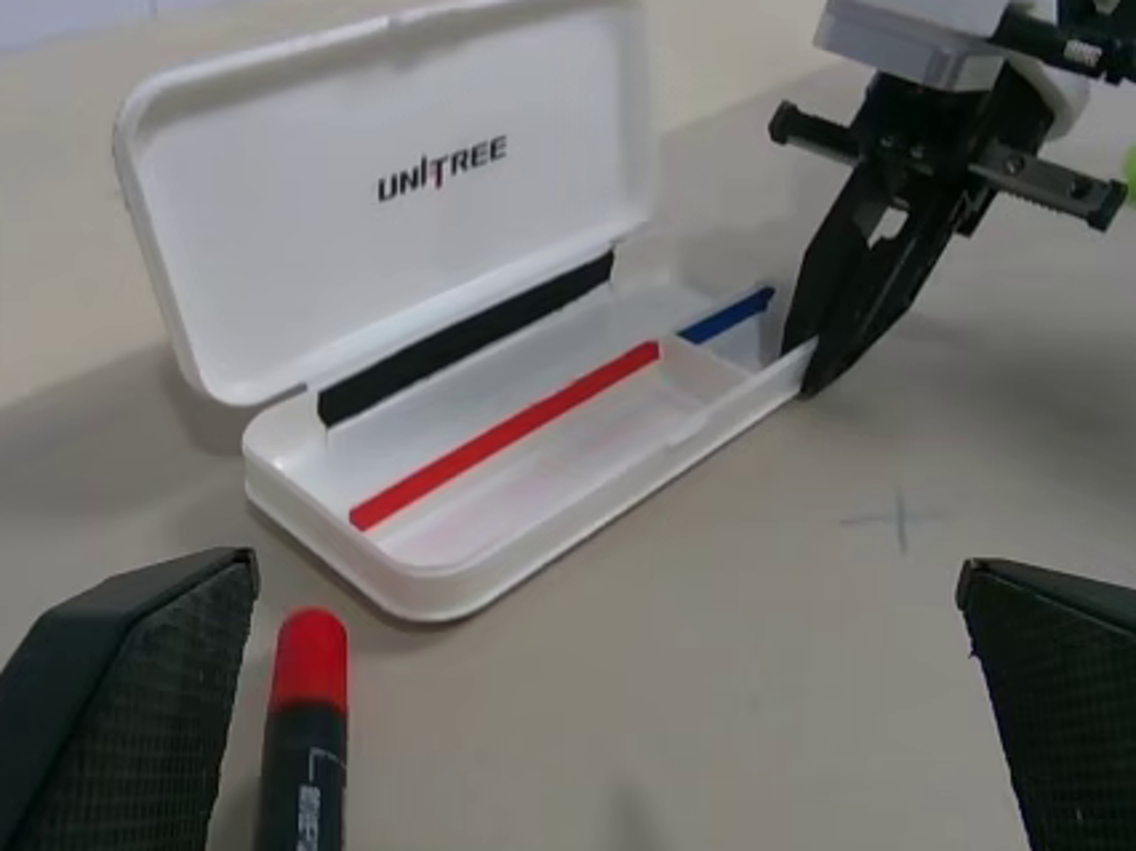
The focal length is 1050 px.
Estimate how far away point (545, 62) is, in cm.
29.0
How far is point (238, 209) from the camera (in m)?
0.242
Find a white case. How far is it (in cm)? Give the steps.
Location: (302, 265)
Opposite edges: (339, 29), (578, 542)
Span in the image = sqrt((578 - 339)^2 + (542 - 29)^2) = 566 px
Physical span: about 13.3 cm
Depth = focal length * physical span / span in the image = 1050 * 13.3 / 566 = 24.7 cm
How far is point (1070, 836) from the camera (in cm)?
8.3
